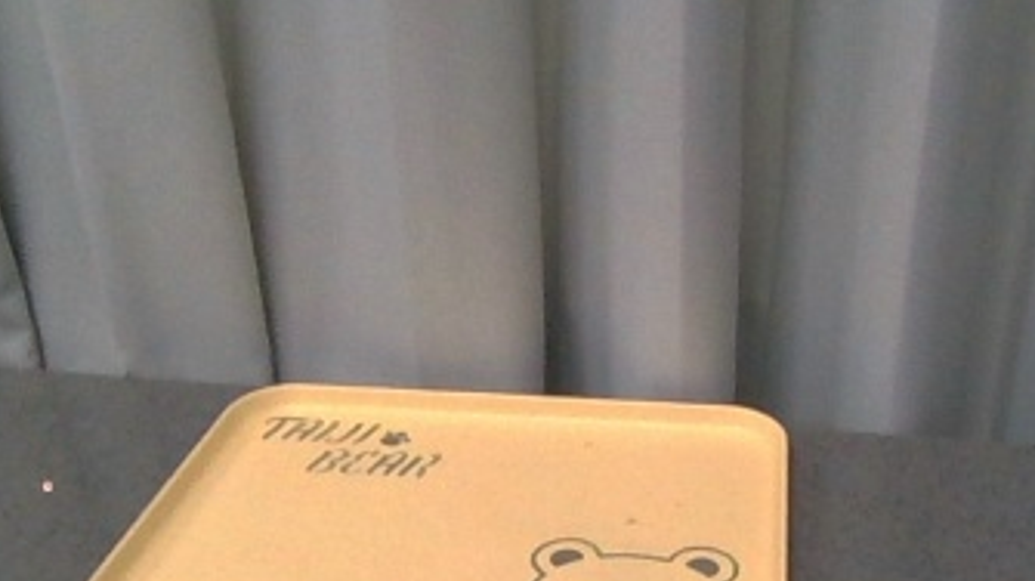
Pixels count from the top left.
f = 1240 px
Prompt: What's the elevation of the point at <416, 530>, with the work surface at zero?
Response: It's 0.0 cm up.

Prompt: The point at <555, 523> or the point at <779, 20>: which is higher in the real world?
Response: The point at <779, 20> is higher.

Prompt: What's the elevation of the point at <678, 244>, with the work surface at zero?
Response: Its height is 10.5 cm.

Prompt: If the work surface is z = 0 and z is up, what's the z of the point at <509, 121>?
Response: It's 16.9 cm up.

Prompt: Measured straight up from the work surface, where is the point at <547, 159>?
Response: Its height is 14.2 cm.

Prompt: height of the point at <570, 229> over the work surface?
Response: Its height is 10.4 cm.

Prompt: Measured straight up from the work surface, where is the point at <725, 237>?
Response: Its height is 10.6 cm.

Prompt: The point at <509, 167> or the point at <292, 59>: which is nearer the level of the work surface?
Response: It's the point at <509, 167>.

